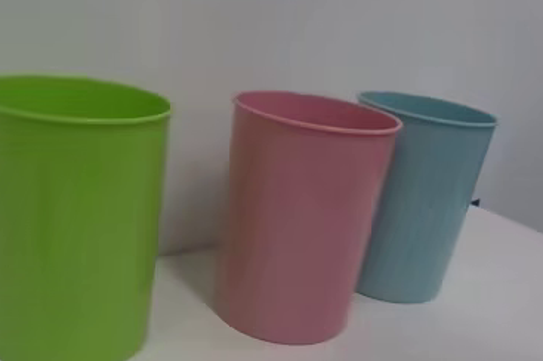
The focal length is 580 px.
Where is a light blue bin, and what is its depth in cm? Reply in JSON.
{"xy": [419, 204], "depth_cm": 64.4}
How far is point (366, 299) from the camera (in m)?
0.703
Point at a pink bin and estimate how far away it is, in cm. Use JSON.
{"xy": [296, 219], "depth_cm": 53.1}
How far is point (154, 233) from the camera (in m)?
0.505
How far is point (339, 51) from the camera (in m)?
0.747
